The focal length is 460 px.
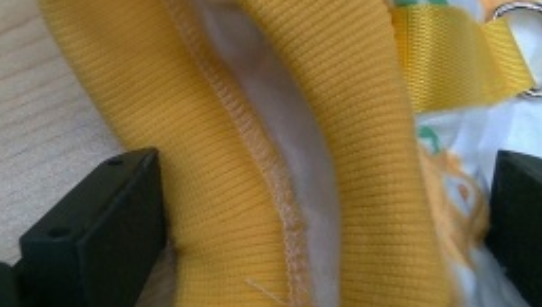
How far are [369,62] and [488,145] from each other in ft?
0.139

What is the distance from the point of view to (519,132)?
0.110 metres

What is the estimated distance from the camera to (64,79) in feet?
0.372

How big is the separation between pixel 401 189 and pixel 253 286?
34mm

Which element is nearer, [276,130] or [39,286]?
[39,286]

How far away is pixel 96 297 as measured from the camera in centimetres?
6.3

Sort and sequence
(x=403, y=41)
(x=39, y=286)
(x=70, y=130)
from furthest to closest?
(x=70, y=130) > (x=403, y=41) > (x=39, y=286)

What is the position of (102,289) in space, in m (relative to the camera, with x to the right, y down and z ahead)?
(-0.024, 0.019, 0.065)

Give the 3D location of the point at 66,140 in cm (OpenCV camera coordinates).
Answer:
(-4.8, -0.3, 10.8)

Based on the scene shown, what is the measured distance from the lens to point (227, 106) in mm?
97

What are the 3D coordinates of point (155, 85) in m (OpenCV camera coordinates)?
(-0.024, -0.014, 0.096)

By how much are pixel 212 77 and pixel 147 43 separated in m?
0.015

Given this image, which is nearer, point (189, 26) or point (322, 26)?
point (322, 26)

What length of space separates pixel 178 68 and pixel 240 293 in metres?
0.047

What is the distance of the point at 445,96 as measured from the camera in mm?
85

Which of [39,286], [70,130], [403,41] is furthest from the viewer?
[70,130]

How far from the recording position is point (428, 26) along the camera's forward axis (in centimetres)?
8.2

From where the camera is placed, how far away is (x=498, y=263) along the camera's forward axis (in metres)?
0.083

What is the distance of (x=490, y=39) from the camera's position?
110 mm

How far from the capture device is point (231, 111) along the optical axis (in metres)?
0.097

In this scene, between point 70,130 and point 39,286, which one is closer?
point 39,286
